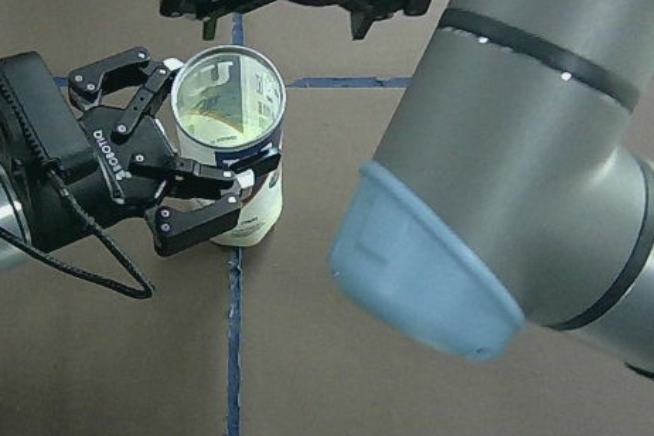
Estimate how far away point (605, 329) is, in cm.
36.1
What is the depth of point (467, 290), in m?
0.33
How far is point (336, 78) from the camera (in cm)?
89.8
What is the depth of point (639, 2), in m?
0.33
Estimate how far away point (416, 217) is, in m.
0.33
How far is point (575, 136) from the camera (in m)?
0.33
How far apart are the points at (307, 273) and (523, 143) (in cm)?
51.7
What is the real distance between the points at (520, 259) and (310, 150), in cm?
54.5
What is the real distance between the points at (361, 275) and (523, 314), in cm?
5.9
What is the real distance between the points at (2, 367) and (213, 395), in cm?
17.3
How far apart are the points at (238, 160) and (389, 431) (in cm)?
27.5
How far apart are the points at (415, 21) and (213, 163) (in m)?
0.36
